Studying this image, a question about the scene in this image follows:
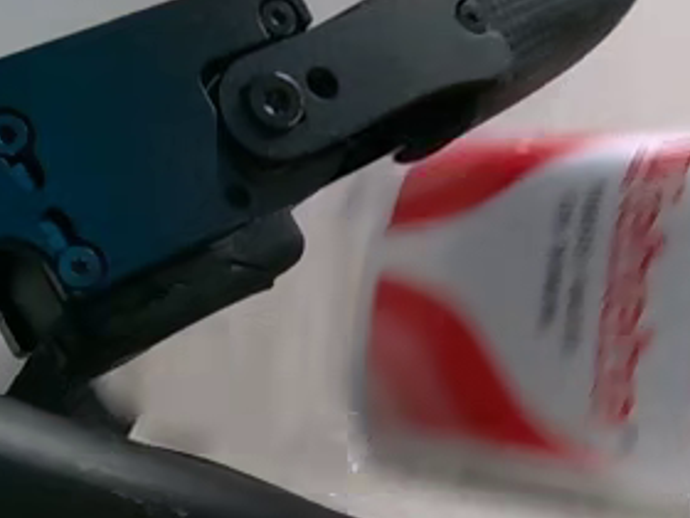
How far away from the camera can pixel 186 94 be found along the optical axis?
82 mm

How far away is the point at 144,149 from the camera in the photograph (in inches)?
3.11

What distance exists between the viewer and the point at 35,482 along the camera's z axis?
5.9cm

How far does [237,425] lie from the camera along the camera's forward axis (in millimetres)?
216

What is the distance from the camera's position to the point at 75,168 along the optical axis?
0.08 meters

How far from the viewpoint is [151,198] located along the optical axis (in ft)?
0.26

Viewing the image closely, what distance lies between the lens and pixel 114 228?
7.7cm
